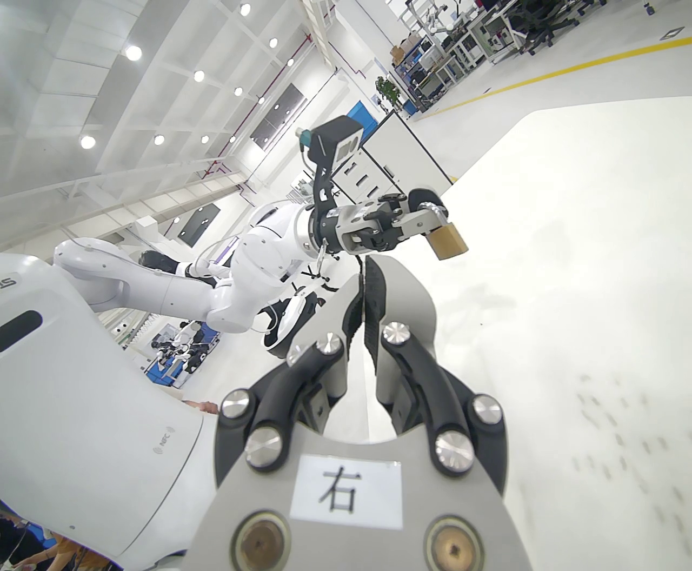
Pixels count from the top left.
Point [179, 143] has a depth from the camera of 181.8 inches.
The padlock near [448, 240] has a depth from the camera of 10.2 inches.
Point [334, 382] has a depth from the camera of 3.4 inches.
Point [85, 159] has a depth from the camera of 125.5 inches.
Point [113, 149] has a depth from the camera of 137.0 inches.
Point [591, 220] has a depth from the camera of 11.3 inches.
